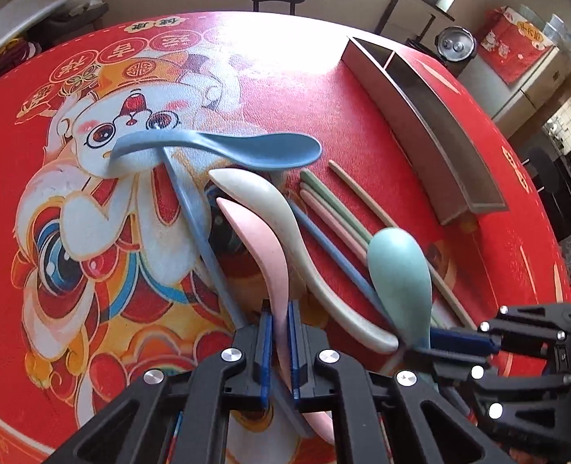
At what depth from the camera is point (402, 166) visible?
216 millimetres

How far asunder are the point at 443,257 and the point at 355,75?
0.25m

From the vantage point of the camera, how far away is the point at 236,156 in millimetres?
156

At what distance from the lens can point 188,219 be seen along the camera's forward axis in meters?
0.14

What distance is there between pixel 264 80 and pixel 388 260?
0.21 meters

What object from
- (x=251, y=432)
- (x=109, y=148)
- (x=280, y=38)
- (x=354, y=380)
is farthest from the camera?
(x=280, y=38)

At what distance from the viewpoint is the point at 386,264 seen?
13.8 cm

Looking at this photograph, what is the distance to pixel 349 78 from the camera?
26.9 cm

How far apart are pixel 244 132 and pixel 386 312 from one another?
0.16 metres

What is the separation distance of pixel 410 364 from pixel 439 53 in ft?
5.54

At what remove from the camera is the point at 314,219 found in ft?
0.54

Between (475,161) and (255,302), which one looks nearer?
(255,302)

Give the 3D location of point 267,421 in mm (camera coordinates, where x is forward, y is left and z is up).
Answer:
(106, 9, -99)

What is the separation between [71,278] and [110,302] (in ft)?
0.11

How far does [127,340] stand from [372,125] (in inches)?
10.65

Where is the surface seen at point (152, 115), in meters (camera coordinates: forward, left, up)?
(0.171, 0.108, 0.097)

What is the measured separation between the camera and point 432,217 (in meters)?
0.20

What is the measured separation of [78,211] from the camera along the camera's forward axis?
4.91 inches

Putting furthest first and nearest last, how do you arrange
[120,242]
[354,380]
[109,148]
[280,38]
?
[280,38] > [109,148] > [120,242] > [354,380]

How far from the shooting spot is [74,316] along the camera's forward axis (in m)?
0.10

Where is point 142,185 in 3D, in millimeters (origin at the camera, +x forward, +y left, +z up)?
(144, 93, 31)

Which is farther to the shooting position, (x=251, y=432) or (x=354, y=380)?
(x=251, y=432)

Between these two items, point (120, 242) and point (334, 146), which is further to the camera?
point (334, 146)
